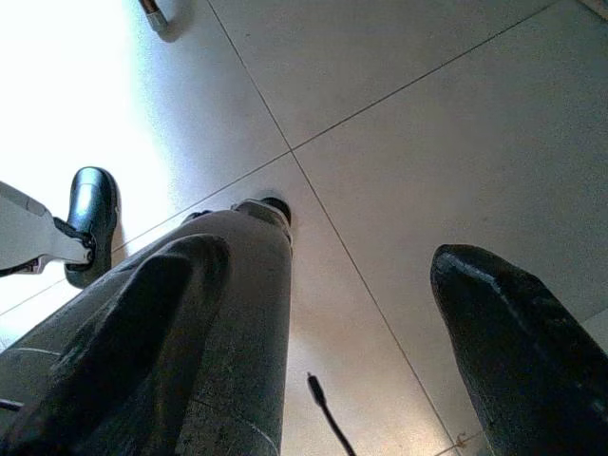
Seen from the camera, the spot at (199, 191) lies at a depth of 60.6 cm.
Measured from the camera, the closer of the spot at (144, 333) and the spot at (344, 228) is the spot at (144, 333).
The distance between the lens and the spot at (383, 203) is 61.5 cm.
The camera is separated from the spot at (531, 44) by 60.7 cm.
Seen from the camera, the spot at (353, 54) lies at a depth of 60.1 cm.
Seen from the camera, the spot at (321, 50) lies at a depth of 59.9 cm.
